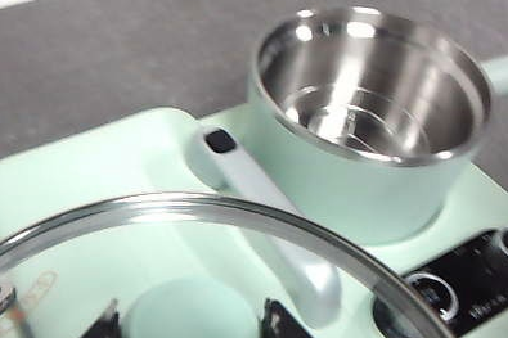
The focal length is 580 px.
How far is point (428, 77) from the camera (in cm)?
42.9
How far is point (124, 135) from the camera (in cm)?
41.6
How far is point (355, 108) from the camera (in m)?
0.45
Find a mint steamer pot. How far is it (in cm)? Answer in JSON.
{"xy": [369, 113], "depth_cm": 45.2}
